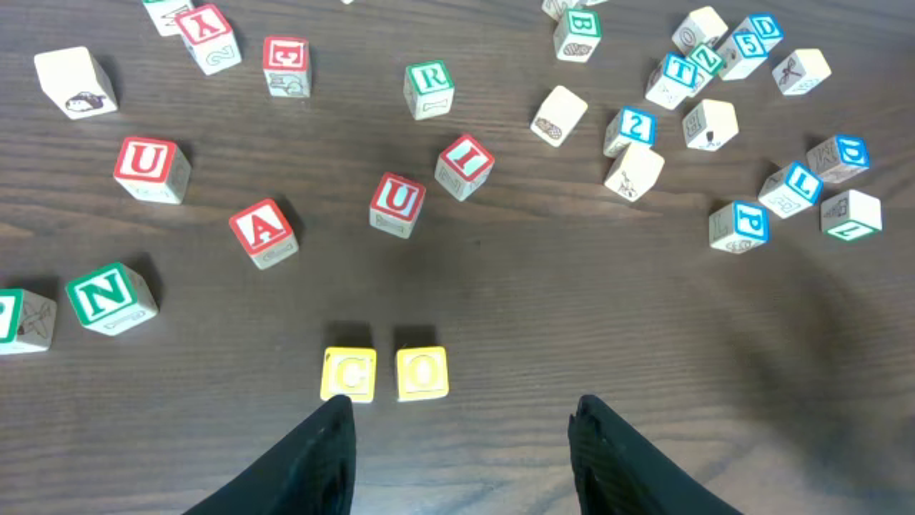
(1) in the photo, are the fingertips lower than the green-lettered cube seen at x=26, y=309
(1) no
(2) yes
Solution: (2) yes
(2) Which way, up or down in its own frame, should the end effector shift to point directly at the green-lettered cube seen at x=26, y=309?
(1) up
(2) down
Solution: (2) down
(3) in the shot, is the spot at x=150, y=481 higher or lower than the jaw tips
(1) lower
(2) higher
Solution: (1) lower
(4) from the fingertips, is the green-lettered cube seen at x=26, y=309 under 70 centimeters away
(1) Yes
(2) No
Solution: (1) Yes
